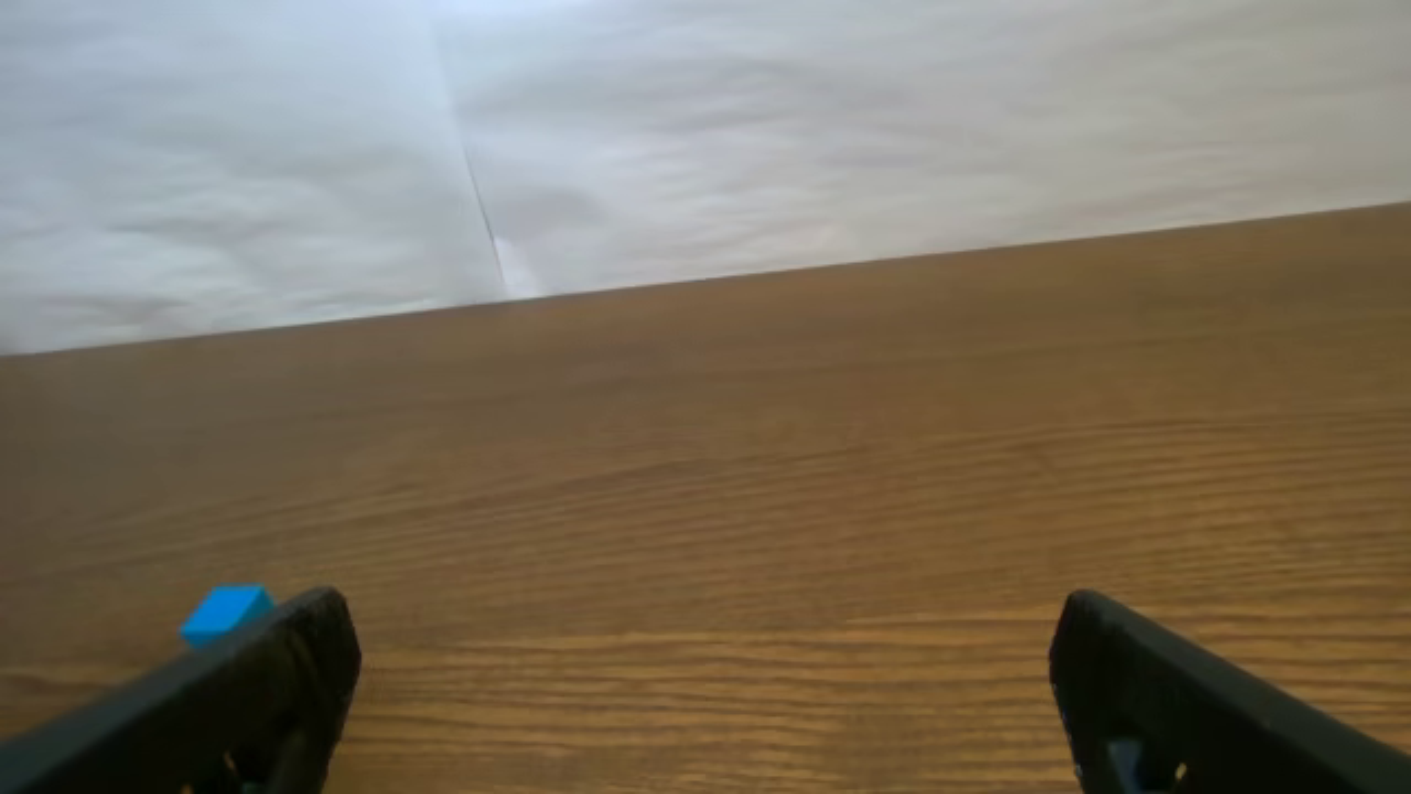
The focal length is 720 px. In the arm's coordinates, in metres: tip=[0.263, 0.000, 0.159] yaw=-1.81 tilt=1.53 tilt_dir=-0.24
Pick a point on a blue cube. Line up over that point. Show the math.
Blue cube: pixel (237, 603)
Going straight down, the gripper lands: below the picture
Gap right in the picture ≈ -0.243 m
Gap up in the picture ≈ 0.167 m
Picture right, in the arm's axes = (cos(yaw), sin(yaw)) = (cos(-1.81), sin(-1.81)) = (-0.237, -0.972)
Picture up, in the arm's axes = (-sin(yaw), cos(yaw)) = (0.972, -0.237)
Move = gap right × picture right + gap up × picture up = -0.243 × (-0.237, -0.972) + 0.167 × (0.972, -0.237) = (0.220, 0.197) m
New position = tip + move = (0.263, 0.000) + (0.220, 0.197) = (0.483, 0.197) m
Distance to move = √(0.220² + 0.197²) = 0.295 m
Lined up before moving (within 0.02 m)? 0.295 ≥ 0.02, so no
